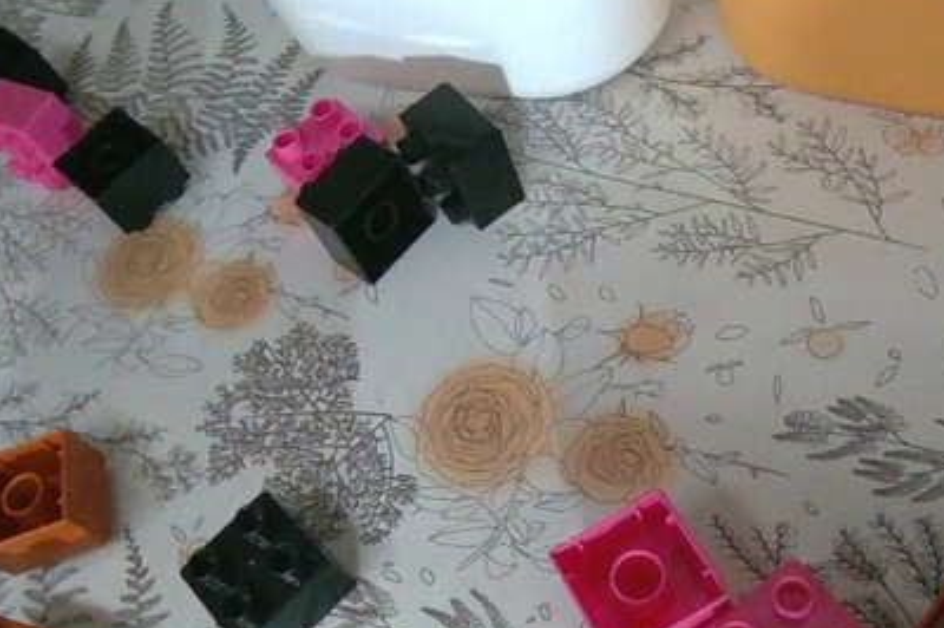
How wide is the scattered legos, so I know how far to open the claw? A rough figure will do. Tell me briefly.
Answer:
The physical width of the scattered legos comes out to 4 centimeters.
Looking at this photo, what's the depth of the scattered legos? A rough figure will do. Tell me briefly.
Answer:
Measured from the camera, the scattered legos is 23 centimeters away.
